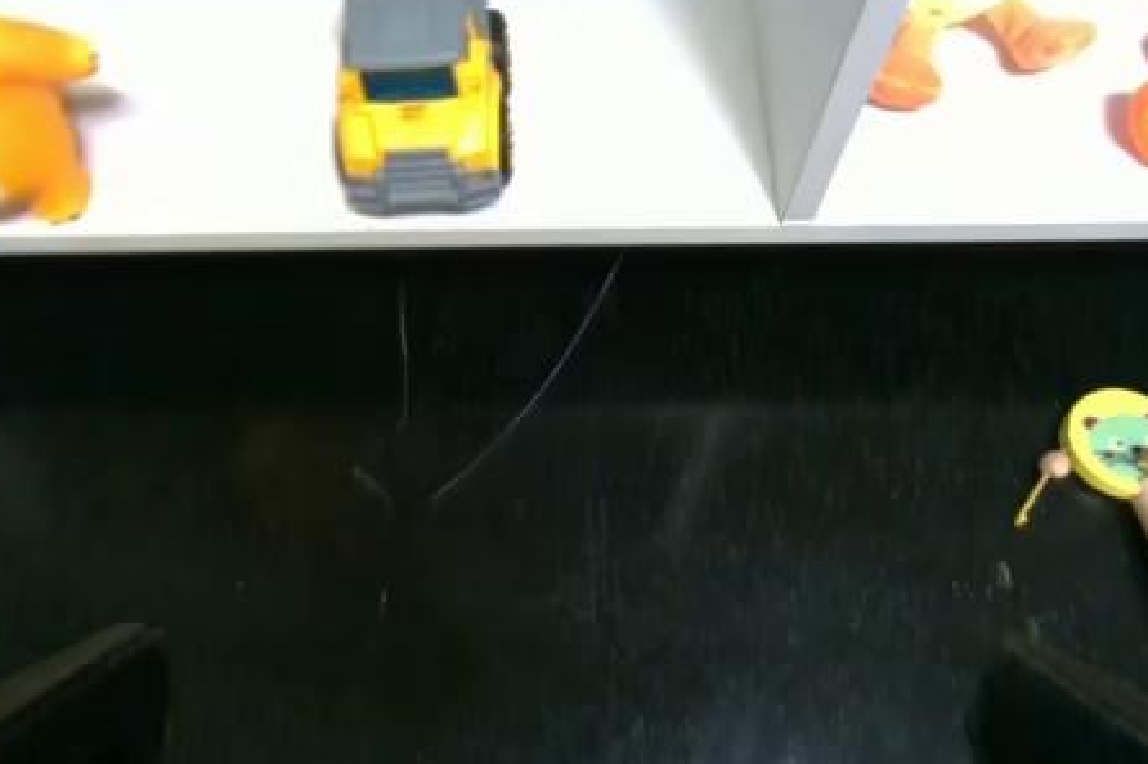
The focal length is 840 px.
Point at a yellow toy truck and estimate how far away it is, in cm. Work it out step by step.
Position in the image: (423, 127)
Endpoints: (341, 90), (508, 90)
Size in pixels = 508 - 341 = 167 px
Actual size ~ 5.8 cm
Distance = focal length * actual size / size in pixels = 840 * 5.8 / 167 = 29.2 cm
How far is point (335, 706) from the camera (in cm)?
33.4
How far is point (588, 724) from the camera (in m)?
0.33
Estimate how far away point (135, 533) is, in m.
0.37
